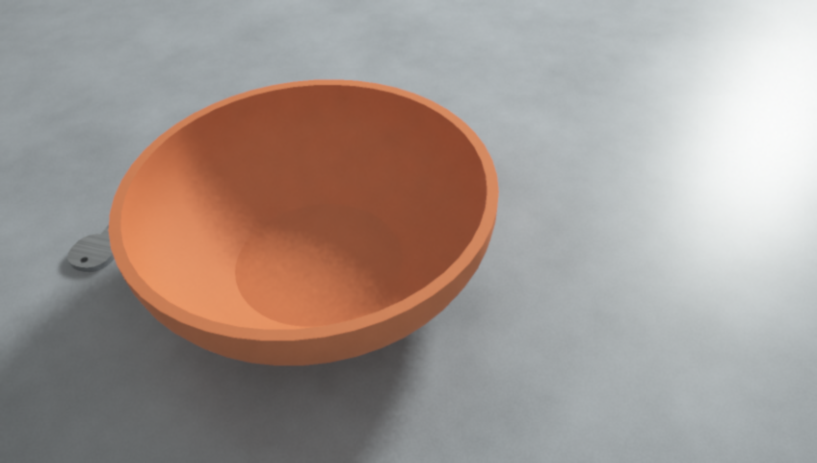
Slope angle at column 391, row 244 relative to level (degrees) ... 0
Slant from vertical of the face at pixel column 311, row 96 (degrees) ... 5
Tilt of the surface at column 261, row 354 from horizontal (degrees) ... 80
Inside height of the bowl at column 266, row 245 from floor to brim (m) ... 0.048
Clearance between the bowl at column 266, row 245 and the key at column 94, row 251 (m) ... 0.037
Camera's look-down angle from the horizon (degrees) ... 45
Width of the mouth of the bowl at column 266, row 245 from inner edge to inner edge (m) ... 0.157
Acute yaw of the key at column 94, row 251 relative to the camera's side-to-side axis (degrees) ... 73
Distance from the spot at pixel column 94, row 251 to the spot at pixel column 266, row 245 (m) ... 0.086
